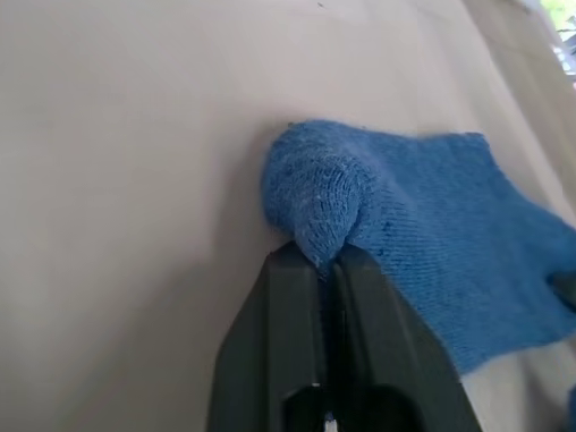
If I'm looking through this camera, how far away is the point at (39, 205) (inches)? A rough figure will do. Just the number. 3
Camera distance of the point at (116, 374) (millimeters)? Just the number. 71
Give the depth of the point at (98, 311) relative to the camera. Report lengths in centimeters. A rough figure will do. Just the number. 7
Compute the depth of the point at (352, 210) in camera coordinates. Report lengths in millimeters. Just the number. 99
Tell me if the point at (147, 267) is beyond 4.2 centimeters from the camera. yep
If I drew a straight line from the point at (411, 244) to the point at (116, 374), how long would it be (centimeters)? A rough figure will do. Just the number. 8
